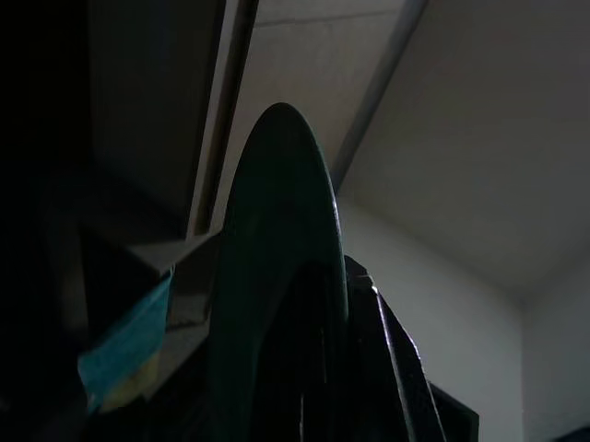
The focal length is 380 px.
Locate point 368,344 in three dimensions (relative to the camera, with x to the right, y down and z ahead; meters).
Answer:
(0.012, 0.023, 0.067)

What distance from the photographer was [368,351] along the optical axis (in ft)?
0.218

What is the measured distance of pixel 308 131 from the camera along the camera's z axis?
0.105 m

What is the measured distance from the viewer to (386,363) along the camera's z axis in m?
0.065

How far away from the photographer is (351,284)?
0.265 feet

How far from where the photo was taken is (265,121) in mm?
166

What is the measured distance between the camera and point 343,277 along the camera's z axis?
0.258ft

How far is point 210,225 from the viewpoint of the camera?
74.9 cm

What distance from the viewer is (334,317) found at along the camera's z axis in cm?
7.3

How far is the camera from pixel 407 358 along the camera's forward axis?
0.068m
